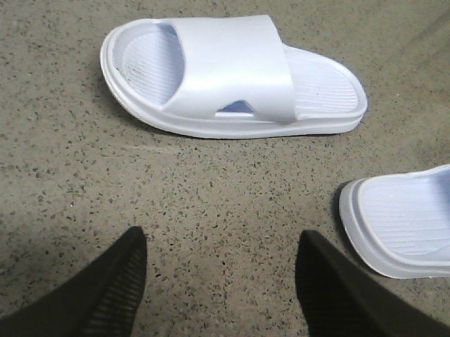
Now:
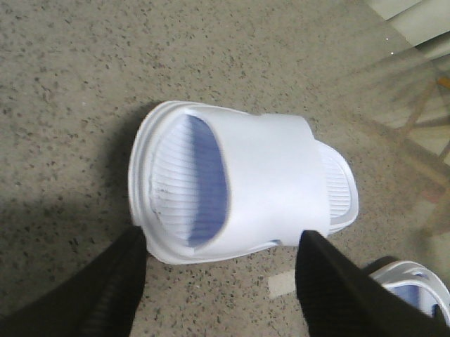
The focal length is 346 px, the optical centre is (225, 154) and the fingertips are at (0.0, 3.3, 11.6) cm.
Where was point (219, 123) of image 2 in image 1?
[178, 22]
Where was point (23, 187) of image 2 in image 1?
[34, 75]
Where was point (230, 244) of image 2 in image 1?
[192, 99]
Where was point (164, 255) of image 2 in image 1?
[139, 111]
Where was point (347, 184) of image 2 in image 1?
[353, 89]
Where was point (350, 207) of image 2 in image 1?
[357, 105]
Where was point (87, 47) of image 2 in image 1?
out of view
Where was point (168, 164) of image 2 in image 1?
[141, 56]
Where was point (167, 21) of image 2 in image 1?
out of view
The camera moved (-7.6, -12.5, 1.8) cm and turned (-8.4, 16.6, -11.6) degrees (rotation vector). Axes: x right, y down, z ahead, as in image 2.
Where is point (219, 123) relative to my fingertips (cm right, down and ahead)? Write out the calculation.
In image 1: (178, 22)
Lens distortion: small
Without the rotation = (178, 22) rotated by (8.4, -16.6, 11.6) degrees = (100, -73)
Disparity in y = -73 - 123 = -196 px
Pixels from centre = -73 - 154 = -227 px
Depth = (focal length · move down - pixels from centre · move ahead) / disparity = (346 · (-12.5) - (-227) · 1.8) / (-196) = (-4325 - (-408.6)) / (-196) = -3916.4 / (-196) = 20.0 cm
Right of the camera = (x - centre x) · depth / focal length = (219 - 225) · 20.0 / 346 = -0.3 cm
Down from the camera = (y - centre y) · depth / focal length = (123 - 154) · 20.0 / 346 = -1.8 cm
From the fingertips = (right, down, depth) - fingertips = (-0.3, -1.8, 20.0) - (0.0, 3.3, 11.6) = (-0.3, -5.1, 8.4) cm
Between the fingers? no
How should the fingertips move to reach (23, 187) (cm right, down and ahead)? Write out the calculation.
In image 1: (34, 75)
Lens distortion: small
Without the rotation = (34, 75) rotated by (8.4, -16.6, 11.6) degrees = (-111, -70)
Disparity in y = -70 - 187 = -257 px
Pixels from centre = -70 - 154 = -224 px
Depth = (focal length · move down - pixels from centre · move ahead) / disparity = (346 · (-12.5) - (-224) · 1.8) / (-257) = (-4325 - (-403.2)) / (-257) = -3921.8 / (-257) = 15.3 cm
Right of the camera = (x - centre x) · depth / focal length = (23 - 225) · 15.3 / 346 = -8.9 cm
Down from the camera = (y - centre y) · depth / focal length = (187 - 154) · 15.3 / 346 = 1.5 cm
From the fingertips = (right, down, depth) - fingertips = (-8.9, 1.5, 15.3) - (0.0, 3.3, 11.6) = (-8.9, -1.8, 3.7) cm
Between the fingers? no
